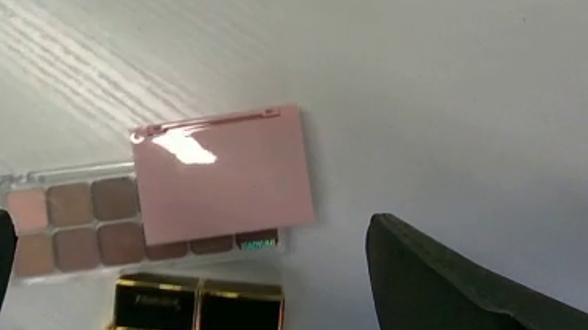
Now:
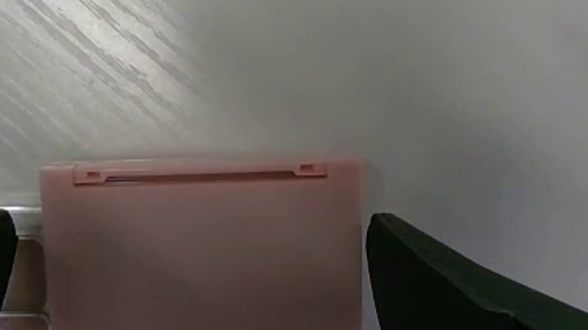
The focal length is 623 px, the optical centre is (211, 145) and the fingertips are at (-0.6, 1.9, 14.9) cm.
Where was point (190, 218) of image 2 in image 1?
[209, 145]
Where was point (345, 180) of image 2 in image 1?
[291, 115]
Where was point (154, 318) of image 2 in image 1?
[197, 202]
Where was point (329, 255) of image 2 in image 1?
[288, 156]
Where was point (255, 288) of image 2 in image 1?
[250, 179]
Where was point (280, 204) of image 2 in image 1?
[257, 133]
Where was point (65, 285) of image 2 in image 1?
[148, 193]
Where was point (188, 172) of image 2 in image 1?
[206, 123]
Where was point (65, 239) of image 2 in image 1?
[146, 168]
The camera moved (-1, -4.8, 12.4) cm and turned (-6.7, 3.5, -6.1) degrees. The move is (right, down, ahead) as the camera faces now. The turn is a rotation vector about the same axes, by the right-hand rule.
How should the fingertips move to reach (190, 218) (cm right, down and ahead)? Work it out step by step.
Same point in image 1: (209, 145)
Lens distortion: small
With the camera's turn undone = (209, 145) rotated by (6.7, -3.5, 6.1) degrees = (175, 70)
Shift in y = 70 − 218 = -148 px
Pixels from centre = 70 − 145 = -75 px
Depth = (focal length × move down − pixels from centre × move ahead) / shift = (623 × (-4.8) − (-75) × 12.4) / (-148) = (-2990.4 − (-930)) / (-148) = -2060.4 / (-148) = 13.9 cm
Right of the camera = (x − centre x) × depth / focal length = (190 − 211) × 13.9 / 623 = -0.5 cm
Down from the camera = (y − centre y) × depth / focal length = (218 − 145) × 13.9 / 623 = 1.6 cm
Offset = (right, down, depth) − fingertips = (-0.5, 1.6, 13.9) − (-0.6, 1.9, 14.9) = (0.1, -0.3, -1.0) cm
If I closed now, would that point be between the fingertips? yes
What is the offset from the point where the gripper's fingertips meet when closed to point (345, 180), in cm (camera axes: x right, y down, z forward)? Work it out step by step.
Same point in image 1: (291, 115)
Lens distortion: small
With the camera's turn undone = (291, 115) rotated by (6.7, -3.5, 6.1) degrees = (260, 49)
Shift in y = 49 − 180 = -131 px
Pixels from centre = 49 − 145 = -96 px
Depth = (focal length × move down − pixels from centre × move ahead) / shift = (623 × (-4.8) − (-96) × 12.4) / (-131) = (-2990.4 − (-1190.4)) / (-131) = -1800 / (-131) = 13.7 cm
Right of the camera = (x − centre x) × depth / focal length = (345 − 211) × 13.7 / 623 = 2.9 cm
Down from the camera = (y − centre y) × depth / focal length = (180 − 145) × 13.7 / 623 = 0.8 cm
Offset = (right, down, depth) − fingertips = (2.9, 0.8, 13.7) − (-0.6, 1.9, 14.9) = (3.5, -1.1, -1.2) cm
If I closed now, would that point be between the fingertips? maybe
